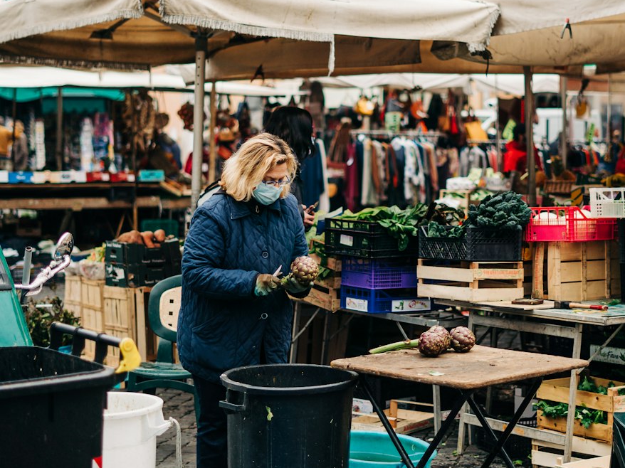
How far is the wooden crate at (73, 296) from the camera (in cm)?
935.2
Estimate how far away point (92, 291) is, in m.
9.04
